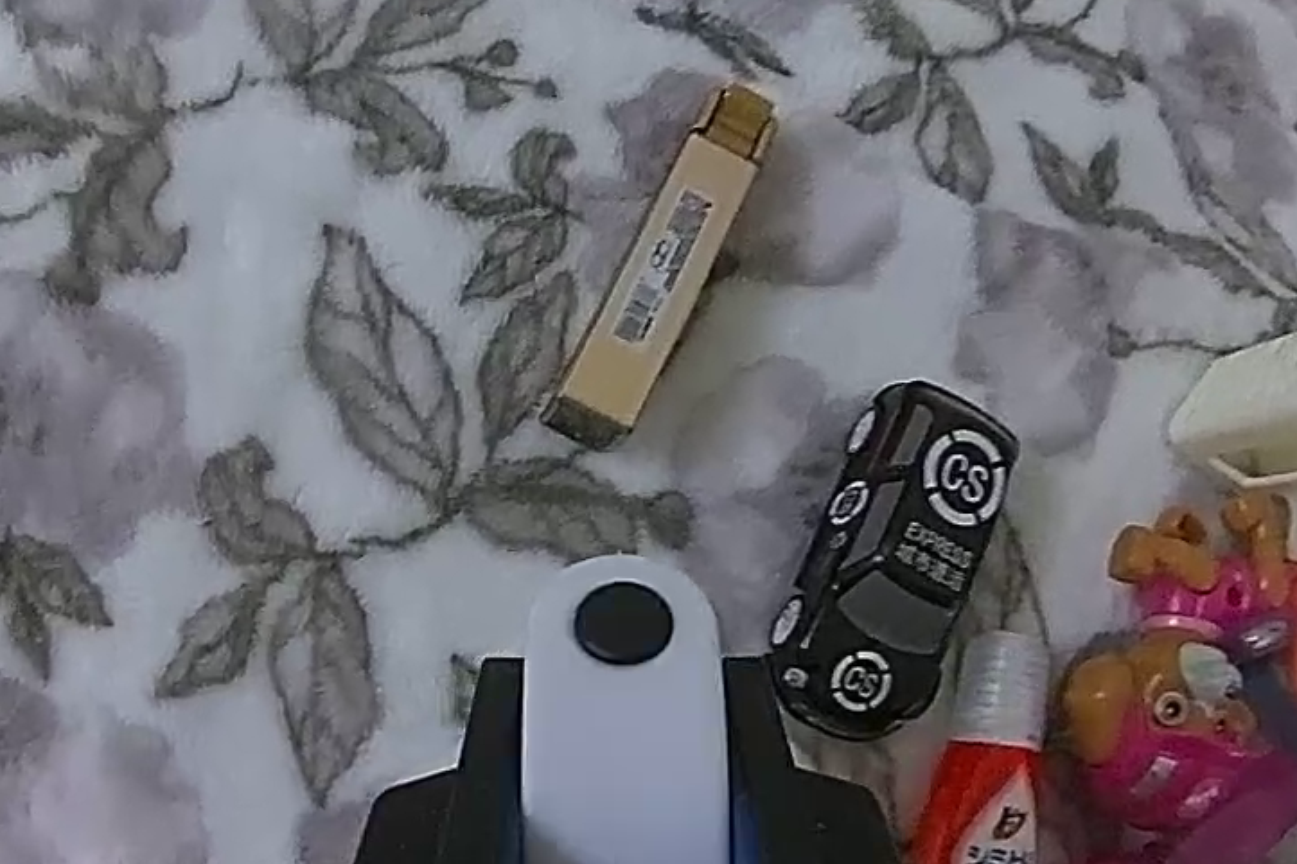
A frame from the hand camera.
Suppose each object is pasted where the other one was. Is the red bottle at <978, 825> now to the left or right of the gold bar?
left
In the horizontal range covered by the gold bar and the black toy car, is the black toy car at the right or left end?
right
